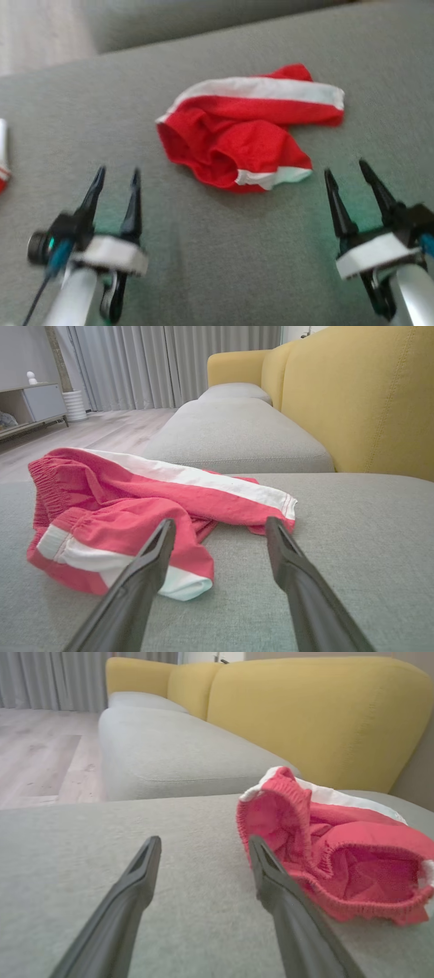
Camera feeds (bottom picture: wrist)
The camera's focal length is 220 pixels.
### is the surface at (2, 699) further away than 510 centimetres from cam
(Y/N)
N

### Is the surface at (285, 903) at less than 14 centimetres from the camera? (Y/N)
Y

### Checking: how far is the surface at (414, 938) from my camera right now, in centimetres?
roughly 17.3 centimetres

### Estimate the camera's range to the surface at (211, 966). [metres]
roughly 0.130 metres

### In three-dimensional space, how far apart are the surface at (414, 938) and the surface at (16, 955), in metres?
roughly 0.282 metres

